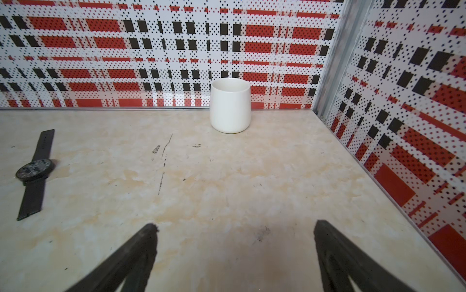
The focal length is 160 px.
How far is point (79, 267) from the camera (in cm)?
17.1
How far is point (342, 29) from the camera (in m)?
0.390
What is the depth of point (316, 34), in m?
0.404
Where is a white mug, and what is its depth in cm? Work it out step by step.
Position in the image: (222, 117)
Opposite edges: (209, 105), (251, 105)
Size in the image = 251 - 209 = 42 px
Real size ≈ 8.6 cm
Depth = focal length × real size / size in the image = 160 × 8.6 / 42 = 32.8 cm
